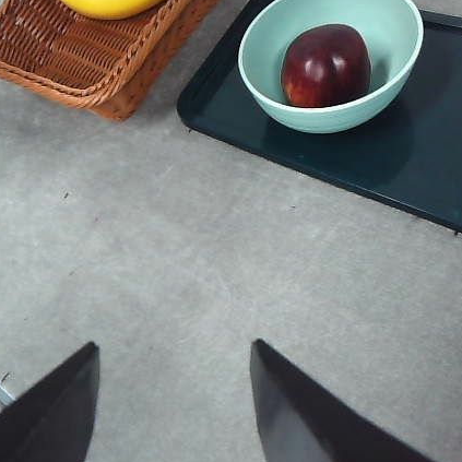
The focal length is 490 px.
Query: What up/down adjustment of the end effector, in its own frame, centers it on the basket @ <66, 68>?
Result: up: 0.053m
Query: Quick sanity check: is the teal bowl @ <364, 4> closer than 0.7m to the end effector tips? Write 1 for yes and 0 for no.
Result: 1
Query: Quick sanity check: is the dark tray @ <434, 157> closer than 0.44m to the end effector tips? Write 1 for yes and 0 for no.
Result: 1
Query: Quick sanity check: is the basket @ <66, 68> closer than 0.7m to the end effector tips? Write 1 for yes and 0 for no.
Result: 1
